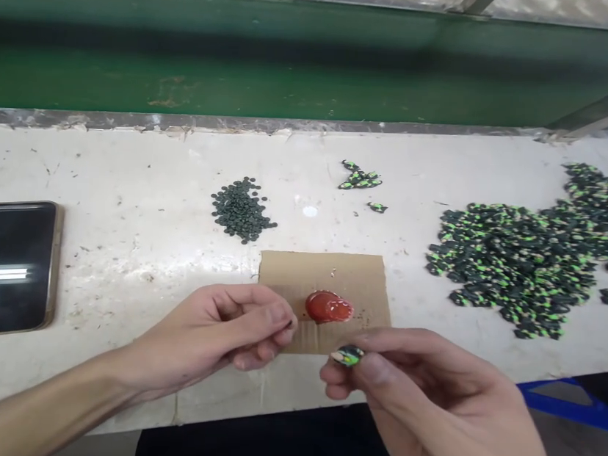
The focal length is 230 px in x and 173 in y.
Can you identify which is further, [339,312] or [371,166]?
[371,166]

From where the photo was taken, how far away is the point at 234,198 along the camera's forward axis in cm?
25.4

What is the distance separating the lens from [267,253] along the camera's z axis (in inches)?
9.93

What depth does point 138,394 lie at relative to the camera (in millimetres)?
117

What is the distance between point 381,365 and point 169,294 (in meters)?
0.183

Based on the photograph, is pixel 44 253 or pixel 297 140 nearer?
pixel 44 253

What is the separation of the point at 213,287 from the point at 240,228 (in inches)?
4.15

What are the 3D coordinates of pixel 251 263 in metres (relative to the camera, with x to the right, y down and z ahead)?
(-0.056, 0.051, 0.244)

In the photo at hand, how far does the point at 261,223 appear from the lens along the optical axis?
0.261m

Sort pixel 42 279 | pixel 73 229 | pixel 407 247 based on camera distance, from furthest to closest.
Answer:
pixel 407 247 → pixel 73 229 → pixel 42 279

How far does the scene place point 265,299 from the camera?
0.159 meters

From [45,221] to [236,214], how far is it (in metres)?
0.192

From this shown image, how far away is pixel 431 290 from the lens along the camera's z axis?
30.9cm

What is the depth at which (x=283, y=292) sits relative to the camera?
242 mm

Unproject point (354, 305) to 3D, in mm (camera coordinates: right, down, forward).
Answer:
(51, 109, 264)

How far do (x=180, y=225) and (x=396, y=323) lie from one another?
0.268 m

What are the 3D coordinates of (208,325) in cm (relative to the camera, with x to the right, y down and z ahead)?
(-5.7, 7.8, 12.8)

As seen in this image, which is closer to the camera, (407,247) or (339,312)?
(339,312)

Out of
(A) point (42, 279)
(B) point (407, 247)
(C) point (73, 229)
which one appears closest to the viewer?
(A) point (42, 279)

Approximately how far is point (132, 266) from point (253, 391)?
19.2 cm

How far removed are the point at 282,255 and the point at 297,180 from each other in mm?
130

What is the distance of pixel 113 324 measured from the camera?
0.173m

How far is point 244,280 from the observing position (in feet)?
0.769
